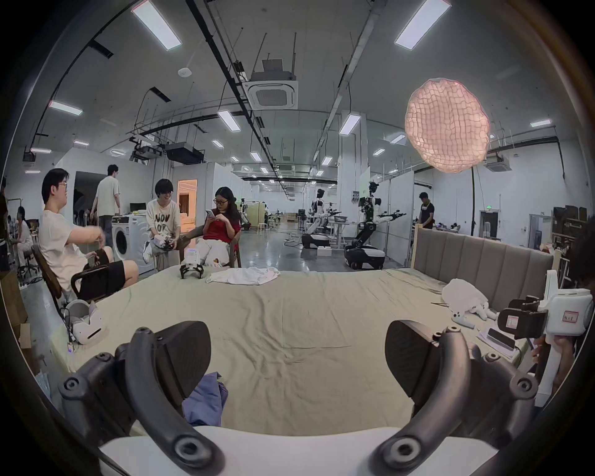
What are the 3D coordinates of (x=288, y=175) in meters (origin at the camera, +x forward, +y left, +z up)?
(7.971, 0.423, 2.960)

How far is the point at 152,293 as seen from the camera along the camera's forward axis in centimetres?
68.2

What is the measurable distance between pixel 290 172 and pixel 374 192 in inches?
227.25

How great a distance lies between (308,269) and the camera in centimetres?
292.3

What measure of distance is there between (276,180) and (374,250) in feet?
20.030

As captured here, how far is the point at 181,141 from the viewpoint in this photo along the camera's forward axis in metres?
5.448

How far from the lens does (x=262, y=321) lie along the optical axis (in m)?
0.611

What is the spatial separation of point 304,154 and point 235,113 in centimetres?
441.1

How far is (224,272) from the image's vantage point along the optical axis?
108.8cm

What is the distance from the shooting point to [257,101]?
2.883 metres

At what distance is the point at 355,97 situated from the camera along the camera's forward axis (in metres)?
4.477

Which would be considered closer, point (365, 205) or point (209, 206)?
point (365, 205)

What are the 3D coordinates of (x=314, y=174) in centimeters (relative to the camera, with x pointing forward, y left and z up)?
(769.5, -73.9, 292.4)

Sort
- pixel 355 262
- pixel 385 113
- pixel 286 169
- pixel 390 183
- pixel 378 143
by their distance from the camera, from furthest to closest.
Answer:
pixel 286 169 > pixel 378 143 > pixel 385 113 > pixel 390 183 > pixel 355 262

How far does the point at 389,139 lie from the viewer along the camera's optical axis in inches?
245.26

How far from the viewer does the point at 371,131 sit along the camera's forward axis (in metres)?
6.041

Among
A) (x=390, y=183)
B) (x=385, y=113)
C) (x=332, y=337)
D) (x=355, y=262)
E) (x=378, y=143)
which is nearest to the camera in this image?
(x=332, y=337)

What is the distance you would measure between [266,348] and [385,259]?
140.50 inches

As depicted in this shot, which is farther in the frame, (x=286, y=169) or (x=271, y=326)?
(x=286, y=169)

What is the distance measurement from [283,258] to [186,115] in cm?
642.9

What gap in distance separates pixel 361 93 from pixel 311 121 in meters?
2.453

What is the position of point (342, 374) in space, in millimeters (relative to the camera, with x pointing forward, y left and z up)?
(366, -119, -363)
